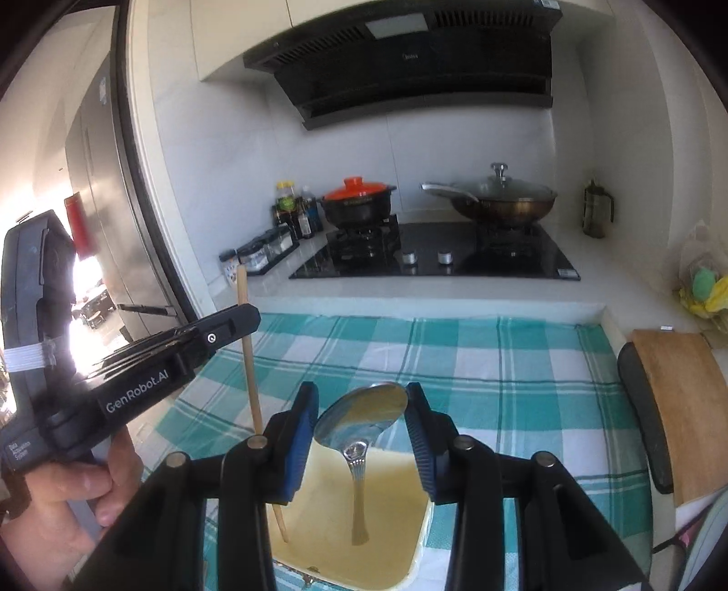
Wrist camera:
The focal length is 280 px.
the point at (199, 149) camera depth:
25.7in
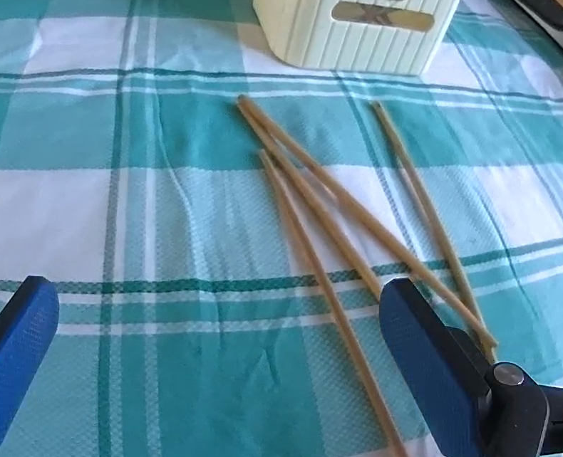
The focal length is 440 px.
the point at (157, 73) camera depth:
11.9in
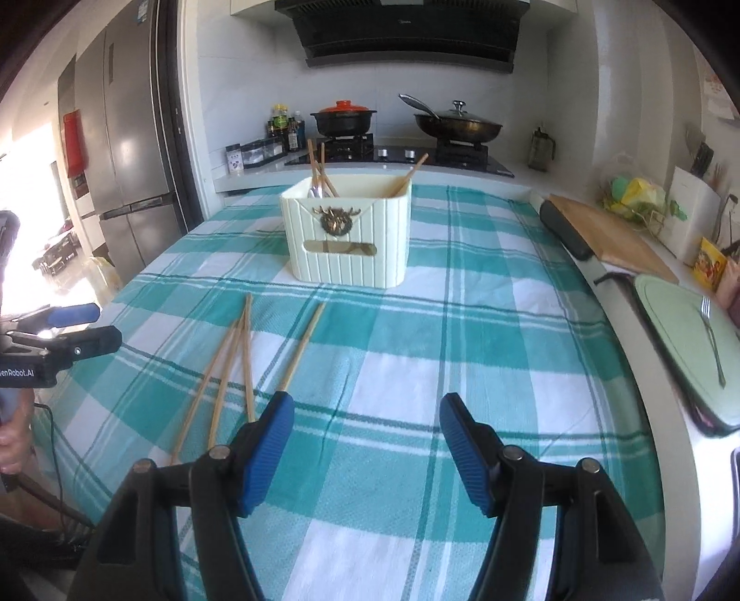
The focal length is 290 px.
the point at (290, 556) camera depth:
5.7in
